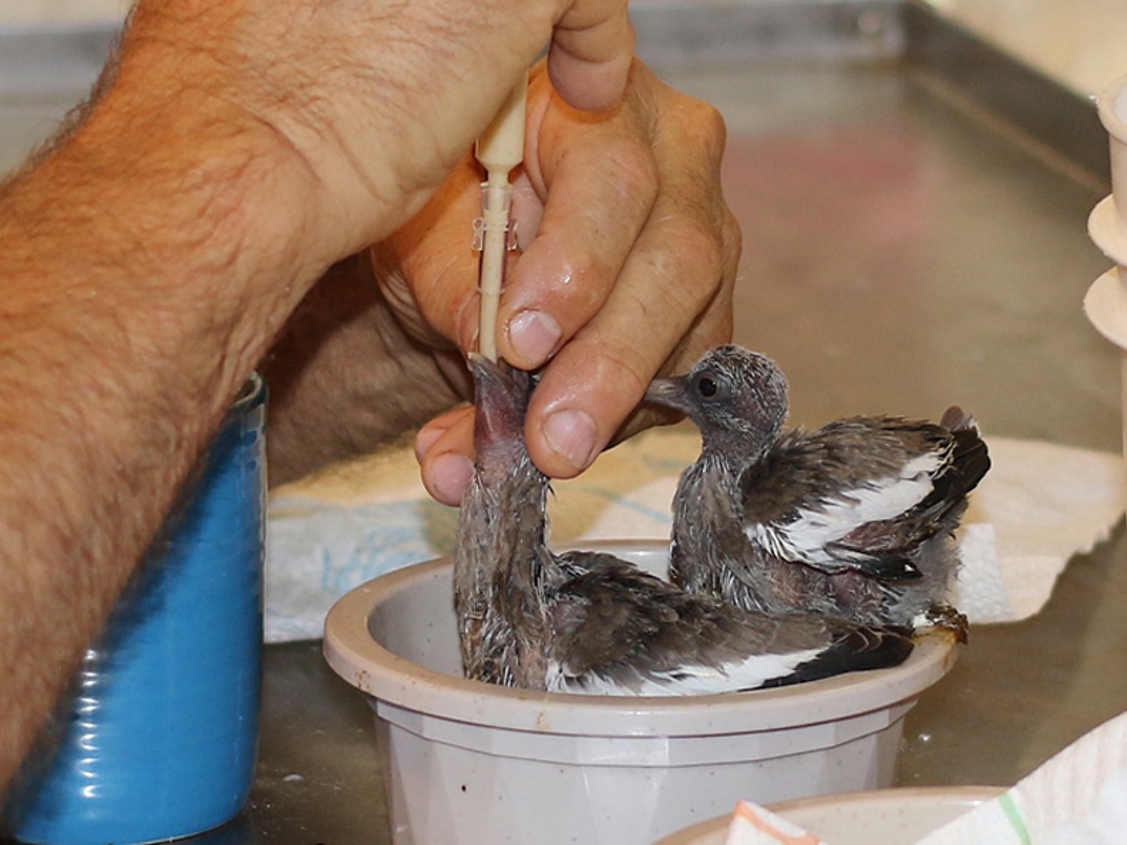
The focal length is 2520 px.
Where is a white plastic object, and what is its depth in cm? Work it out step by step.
Pixel: (498, 206)
Edge pixels: (484, 354), (524, 78)
Size in the image = √((524 − 484)² + (354 − 78)²) = 279 px
True size ≈ 6.3 cm
Depth = focal length × true size ÷ size in the image = 2520 × 6.3 ÷ 279 = 56.9 cm
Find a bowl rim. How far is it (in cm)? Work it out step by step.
Pixel: (605, 711)
Edge pixels: (327, 660), (934, 682)
Size in the image = √((934 − 327)² + (682 − 660)²) = 607 px
True size ≈ 12.2 cm
Depth = focal length × true size ÷ size in the image = 2520 × 12.2 ÷ 607 = 50.6 cm
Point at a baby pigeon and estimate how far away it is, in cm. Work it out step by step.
Pixel: (608, 595)
Edge pixels: (458, 522), (898, 663)
Size in the image = √((898 − 458)² + (663 − 522)²) = 462 px
True size ≈ 10.2 cm
Depth = focal length × true size ÷ size in the image = 2520 × 10.2 ÷ 462 = 55.6 cm
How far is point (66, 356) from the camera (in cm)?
48.7
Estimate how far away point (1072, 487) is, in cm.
85.0
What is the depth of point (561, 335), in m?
0.60
